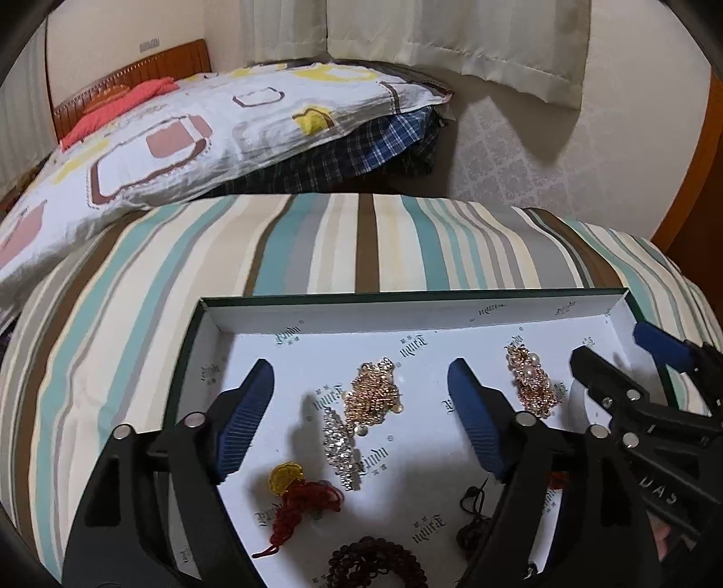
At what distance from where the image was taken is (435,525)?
0.10 metres

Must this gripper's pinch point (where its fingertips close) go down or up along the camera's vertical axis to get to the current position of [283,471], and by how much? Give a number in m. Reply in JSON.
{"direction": "down", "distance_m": 0.053}

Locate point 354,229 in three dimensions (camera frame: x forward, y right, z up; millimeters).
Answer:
(233, -6, 52)

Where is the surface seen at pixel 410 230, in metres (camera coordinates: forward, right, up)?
(0.231, 0.042, 0.052)

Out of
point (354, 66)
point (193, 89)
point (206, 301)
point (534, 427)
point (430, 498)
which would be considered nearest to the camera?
point (534, 427)

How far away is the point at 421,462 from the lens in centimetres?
12.3

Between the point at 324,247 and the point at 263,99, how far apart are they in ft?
1.70

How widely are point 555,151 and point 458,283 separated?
2.218 feet

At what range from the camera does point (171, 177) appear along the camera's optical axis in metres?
0.34

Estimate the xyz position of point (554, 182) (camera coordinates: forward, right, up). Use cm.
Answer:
(60.1, 54.0, 30.6)

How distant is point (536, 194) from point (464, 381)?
809mm

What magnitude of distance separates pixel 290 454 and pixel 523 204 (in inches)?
34.31

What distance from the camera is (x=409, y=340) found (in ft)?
0.56

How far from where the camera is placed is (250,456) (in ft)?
0.40

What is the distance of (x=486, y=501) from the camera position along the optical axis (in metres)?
0.10

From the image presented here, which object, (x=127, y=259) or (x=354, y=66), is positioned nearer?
(x=127, y=259)

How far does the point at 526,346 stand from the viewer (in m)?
0.17

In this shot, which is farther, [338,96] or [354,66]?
[354,66]

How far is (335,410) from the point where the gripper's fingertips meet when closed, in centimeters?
3.4

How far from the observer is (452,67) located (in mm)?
541

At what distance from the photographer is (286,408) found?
0.459 feet

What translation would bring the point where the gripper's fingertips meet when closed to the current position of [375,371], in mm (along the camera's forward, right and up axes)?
(24, 8, -10)

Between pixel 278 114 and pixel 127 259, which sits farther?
pixel 278 114

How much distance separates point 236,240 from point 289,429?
166mm

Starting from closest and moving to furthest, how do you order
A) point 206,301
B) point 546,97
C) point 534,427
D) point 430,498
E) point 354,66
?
point 534,427
point 430,498
point 206,301
point 546,97
point 354,66

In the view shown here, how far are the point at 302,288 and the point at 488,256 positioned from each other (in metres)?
0.15

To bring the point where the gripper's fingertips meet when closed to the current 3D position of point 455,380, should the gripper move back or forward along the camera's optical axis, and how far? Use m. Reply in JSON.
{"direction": "back", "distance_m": 0.029}
